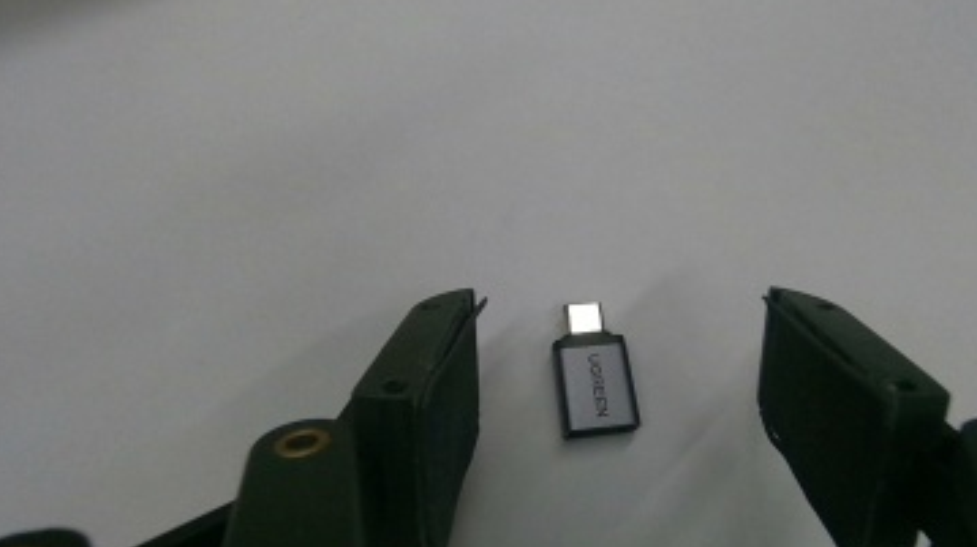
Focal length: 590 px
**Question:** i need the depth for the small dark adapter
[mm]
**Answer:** 114 millimeters

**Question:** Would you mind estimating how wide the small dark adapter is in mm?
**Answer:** 14 millimeters

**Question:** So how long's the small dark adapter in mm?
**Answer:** 27 millimeters

